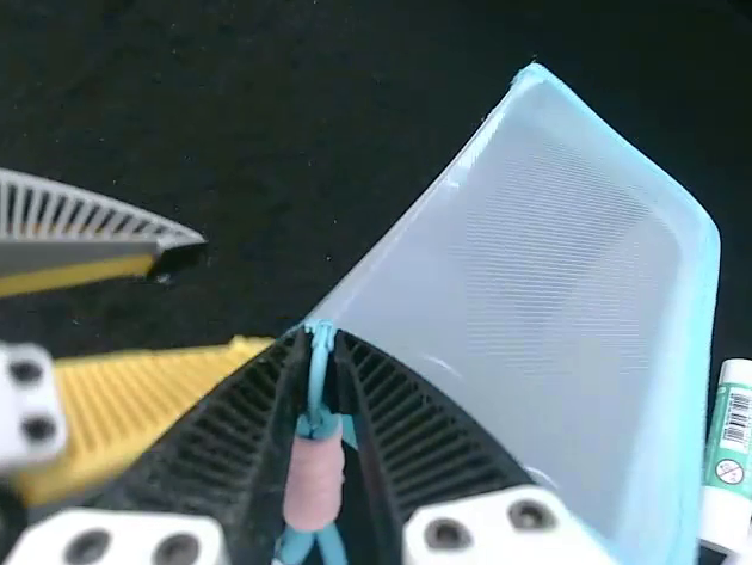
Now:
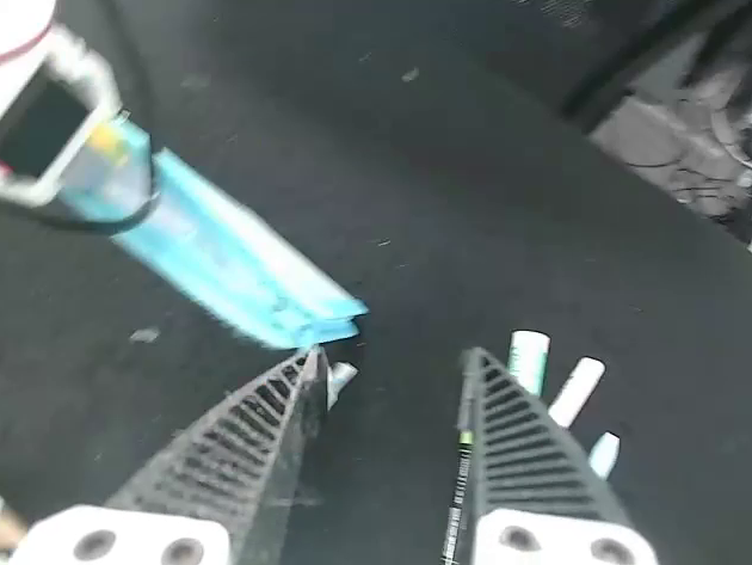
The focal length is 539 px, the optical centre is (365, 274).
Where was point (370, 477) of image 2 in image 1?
out of view
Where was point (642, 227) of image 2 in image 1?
out of view
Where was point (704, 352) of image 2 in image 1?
out of view
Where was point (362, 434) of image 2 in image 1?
hidden
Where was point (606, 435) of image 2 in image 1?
out of view
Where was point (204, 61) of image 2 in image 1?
out of view
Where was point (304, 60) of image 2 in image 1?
out of view
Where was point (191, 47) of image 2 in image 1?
out of view
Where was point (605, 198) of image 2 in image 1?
out of view
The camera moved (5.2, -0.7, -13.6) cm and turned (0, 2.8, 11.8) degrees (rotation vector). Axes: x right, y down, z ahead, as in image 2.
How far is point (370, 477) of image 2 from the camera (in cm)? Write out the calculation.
Same point in image 1: out of view, so can't triangulate
Depth: about 34.5 cm
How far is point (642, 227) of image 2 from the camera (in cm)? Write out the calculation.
Same point in image 1: out of view, so can't triangulate
Depth: about 42.8 cm
